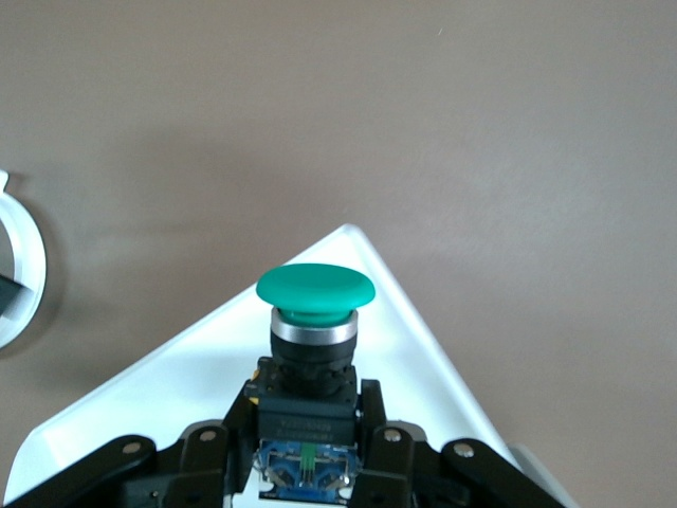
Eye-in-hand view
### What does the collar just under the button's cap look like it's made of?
It looks like silvery metal.

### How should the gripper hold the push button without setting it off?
Grip it by the black body below the collar and keep pressure off the green cap.

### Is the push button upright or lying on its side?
It's upright, with the cap facing up.

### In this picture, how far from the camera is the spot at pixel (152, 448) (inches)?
around 4.3 in

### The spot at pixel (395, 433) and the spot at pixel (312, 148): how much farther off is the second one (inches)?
around 9.0 in

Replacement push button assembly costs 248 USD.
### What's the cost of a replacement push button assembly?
248 USD

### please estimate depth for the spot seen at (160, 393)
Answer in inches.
around 12.4 in

